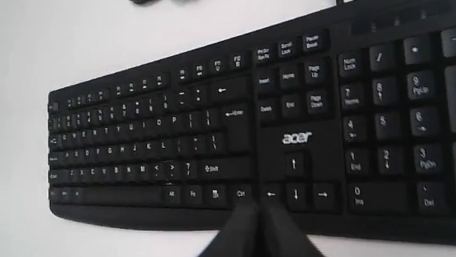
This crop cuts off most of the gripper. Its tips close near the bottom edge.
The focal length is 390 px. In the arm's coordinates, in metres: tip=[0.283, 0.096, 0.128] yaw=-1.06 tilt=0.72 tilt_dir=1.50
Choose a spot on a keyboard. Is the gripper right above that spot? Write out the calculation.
Keyboard: pixel (350, 113)
Where the gripper would land: (384, 203)
Offset right in the picture ≈ -0.022 m
Offset up in the picture ≈ 0.051 m
Picture right, in the arm's axes = (cos(yaw), sin(yaw)) = (cos(-1.06), sin(-1.06)) = (0.489, -0.872)
Picture up, in the arm's axes = (-sin(yaw), cos(yaw)) = (0.872, 0.489)
Move = offset right · picture right + offset up · picture up = -0.022 · (0.489, -0.872) + 0.051 · (0.872, 0.489) = (0.034, 0.044) m
Target = tip + move = (0.283, 0.096) + (0.034, 0.044) = (0.317, 0.140) m
Length of the move = √(0.034² + 0.044²) = 0.056 m
Lined up (within 0.02 m)? 0.056 ≥ 0.02, so no
